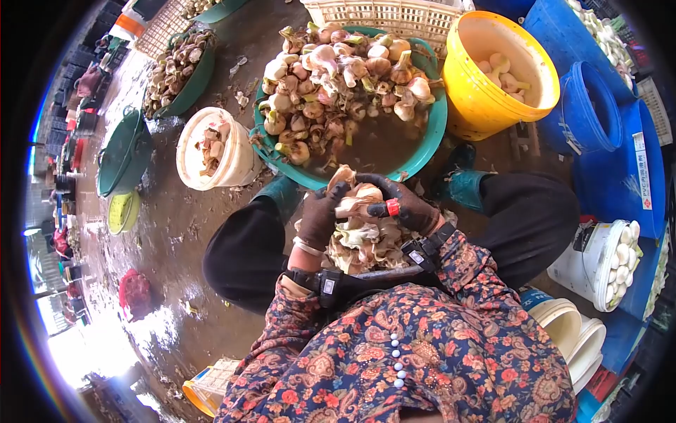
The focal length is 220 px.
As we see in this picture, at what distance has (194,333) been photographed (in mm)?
885

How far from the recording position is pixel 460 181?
0.473m

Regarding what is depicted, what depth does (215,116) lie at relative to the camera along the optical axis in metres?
0.552

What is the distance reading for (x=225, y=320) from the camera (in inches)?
32.09

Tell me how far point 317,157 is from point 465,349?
0.550m

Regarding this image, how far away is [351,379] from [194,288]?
1.081 metres

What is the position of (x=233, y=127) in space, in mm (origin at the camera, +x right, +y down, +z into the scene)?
(-336, -237, 494)

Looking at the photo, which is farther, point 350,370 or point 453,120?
point 453,120

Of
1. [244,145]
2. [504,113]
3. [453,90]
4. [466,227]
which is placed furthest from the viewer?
[466,227]

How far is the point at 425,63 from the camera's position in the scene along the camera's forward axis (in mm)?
483

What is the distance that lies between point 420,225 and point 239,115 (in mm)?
802

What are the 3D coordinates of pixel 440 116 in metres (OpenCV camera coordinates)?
(0.223, -0.257, 0.504)

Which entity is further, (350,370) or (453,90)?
(453,90)

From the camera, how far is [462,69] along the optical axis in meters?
0.339

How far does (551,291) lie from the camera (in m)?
0.634

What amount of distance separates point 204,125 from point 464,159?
858 millimetres

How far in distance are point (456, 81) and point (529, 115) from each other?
186 mm

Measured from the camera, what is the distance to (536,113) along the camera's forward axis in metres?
0.308

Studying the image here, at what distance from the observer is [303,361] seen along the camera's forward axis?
7.35 inches

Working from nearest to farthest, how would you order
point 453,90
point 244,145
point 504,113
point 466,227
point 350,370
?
point 350,370
point 504,113
point 453,90
point 244,145
point 466,227

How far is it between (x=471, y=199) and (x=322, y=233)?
0.347m

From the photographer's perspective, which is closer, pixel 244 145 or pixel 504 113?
pixel 504 113

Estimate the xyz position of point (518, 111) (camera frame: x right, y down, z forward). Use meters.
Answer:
(0.336, -0.213, 0.317)
